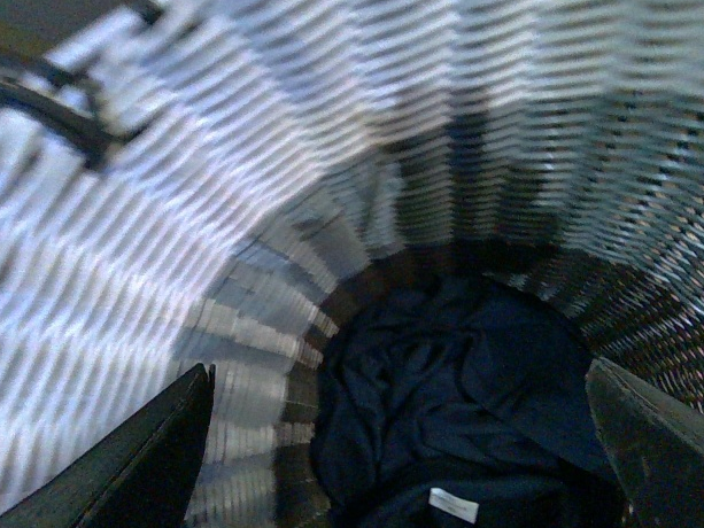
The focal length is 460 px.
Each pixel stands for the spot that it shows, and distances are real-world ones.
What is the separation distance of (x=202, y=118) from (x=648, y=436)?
173 mm

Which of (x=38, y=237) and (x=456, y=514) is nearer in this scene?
(x=38, y=237)

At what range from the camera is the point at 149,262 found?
207 millimetres

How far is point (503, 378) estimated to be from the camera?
1.212 ft

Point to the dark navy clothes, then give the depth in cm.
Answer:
[464,414], 36.5 cm

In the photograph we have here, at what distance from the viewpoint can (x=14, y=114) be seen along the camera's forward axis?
137 millimetres

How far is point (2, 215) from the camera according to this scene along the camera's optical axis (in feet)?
0.486

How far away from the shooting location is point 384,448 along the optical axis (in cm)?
39.7

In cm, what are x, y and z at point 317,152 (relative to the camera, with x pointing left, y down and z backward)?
(1.7, -5.6, -22.9)

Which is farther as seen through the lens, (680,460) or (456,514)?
(456,514)

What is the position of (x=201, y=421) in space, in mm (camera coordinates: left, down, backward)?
(31, 32, -92)

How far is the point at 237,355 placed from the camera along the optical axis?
0.961ft

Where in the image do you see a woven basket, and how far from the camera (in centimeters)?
(190,218), 21.3 centimeters

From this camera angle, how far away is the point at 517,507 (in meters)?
0.344

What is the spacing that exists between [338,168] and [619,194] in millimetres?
169

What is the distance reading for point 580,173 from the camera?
264 millimetres

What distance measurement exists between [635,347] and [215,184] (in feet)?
1.173

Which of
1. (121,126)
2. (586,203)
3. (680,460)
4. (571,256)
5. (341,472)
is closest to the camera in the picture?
(680,460)

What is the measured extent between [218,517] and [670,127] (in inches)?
13.18
